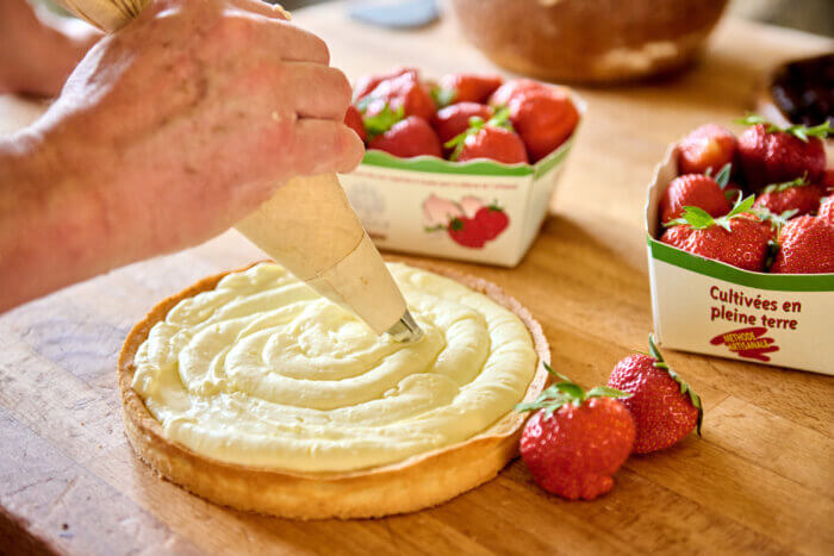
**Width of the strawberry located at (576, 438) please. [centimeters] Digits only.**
4.4

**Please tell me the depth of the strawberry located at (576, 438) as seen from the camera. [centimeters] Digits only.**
51.6

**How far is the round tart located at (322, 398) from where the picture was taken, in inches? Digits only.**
21.7

